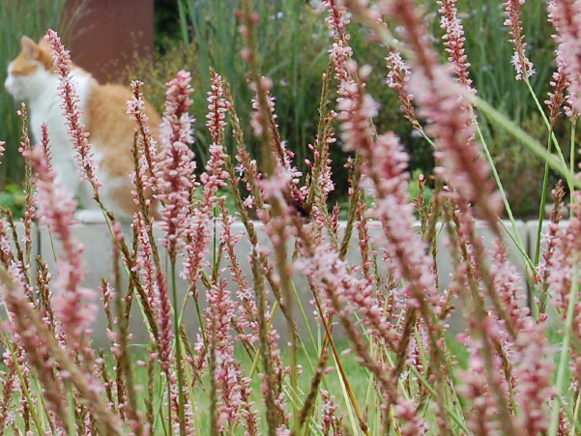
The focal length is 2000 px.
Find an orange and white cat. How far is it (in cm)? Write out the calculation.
Position in the image: (98, 123)
Opposite edges: (22, 37), (136, 206)
Apparent size = √((136 - 22)² + (206 - 37)²) = 204 px
True size ≈ 39.1 cm
Depth = focal length × true size / apparent size = 2000 × 39.1 / 204 = 383.3 cm
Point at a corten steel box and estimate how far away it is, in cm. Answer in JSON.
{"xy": [83, 22], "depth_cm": 483.8}
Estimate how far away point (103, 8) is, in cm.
487.6
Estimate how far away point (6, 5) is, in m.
4.17
